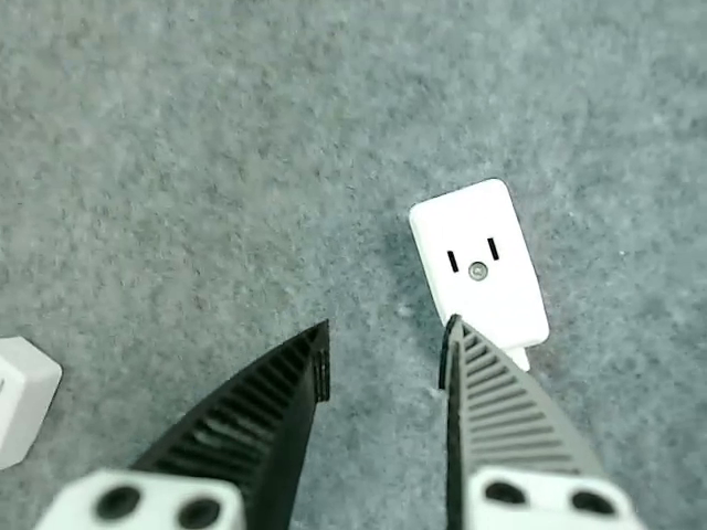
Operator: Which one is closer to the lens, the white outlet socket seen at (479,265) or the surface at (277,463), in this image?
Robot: the surface at (277,463)
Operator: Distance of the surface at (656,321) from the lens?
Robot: 14.4 cm
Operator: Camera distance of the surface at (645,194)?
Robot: 14.6 cm
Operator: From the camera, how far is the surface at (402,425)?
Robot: 16.5 cm
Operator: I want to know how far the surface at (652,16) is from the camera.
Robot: 14.7 cm
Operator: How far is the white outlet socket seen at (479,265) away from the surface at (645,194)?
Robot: 5.5 cm
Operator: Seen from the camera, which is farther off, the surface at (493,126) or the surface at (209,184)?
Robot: the surface at (209,184)
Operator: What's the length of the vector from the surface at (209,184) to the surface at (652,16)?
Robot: 15.5 cm
